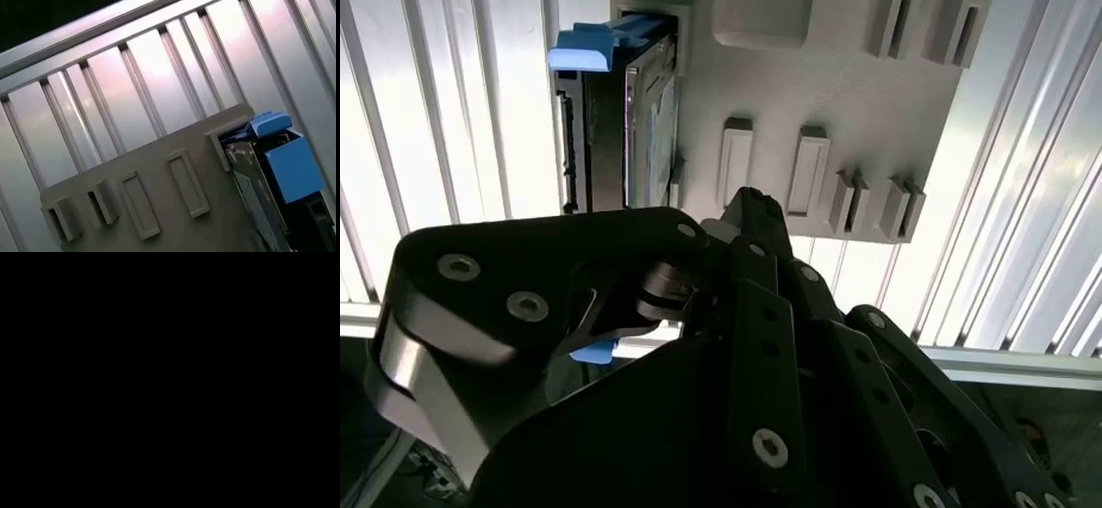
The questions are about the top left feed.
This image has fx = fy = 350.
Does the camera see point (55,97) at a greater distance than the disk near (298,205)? yes
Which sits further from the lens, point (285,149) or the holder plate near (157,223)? the holder plate near (157,223)
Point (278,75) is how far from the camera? 31.5 cm
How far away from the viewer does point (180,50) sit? 32.3 cm
